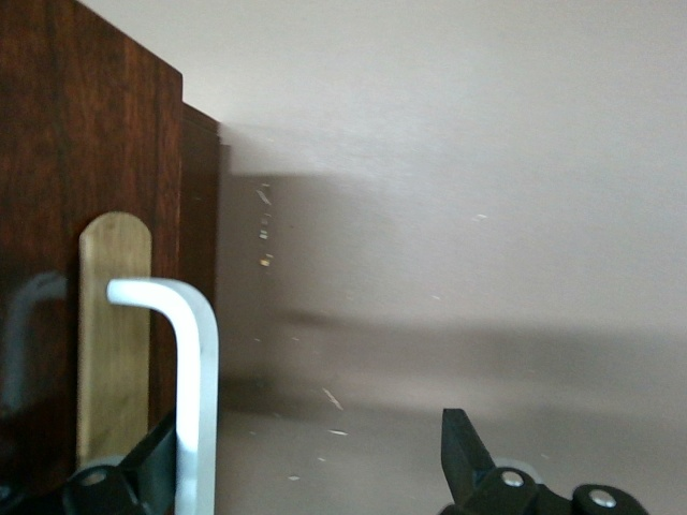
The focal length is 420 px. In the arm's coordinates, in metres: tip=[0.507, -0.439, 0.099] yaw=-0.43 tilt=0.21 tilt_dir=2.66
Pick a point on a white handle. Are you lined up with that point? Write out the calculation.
White handle: at (192, 387)
Going straight down, the gripper lands at: (366, 344)
Error right in the picture ≈ -0.028 m
Error up in the picture ≈ 0.027 m, ignoring height (the point only appears below the landing spot because of the viewpoint)
Picture right, in the arm's axes = (cos(yaw), sin(yaw)) = (cos(-0.43), sin(-0.43)) = (0.909, -0.417)
Picture up, in the arm's axes = (-sin(yaw), cos(yaw)) = (0.417, 0.909)
Move = error right * picture right + error up * picture up = -0.028 * (0.909, -0.417) + 0.027 * (0.417, 0.909) = (-0.014, 0.036) m
Goal = tip + move = (0.507, -0.439) + (-0.014, 0.036) = (0.493, -0.403) m
Length of the move = sqrt((-0.014)^2 + 0.036^2) = 0.039 m
Lined up (within 0.02 m)? 0.039 >= 0.02, so no
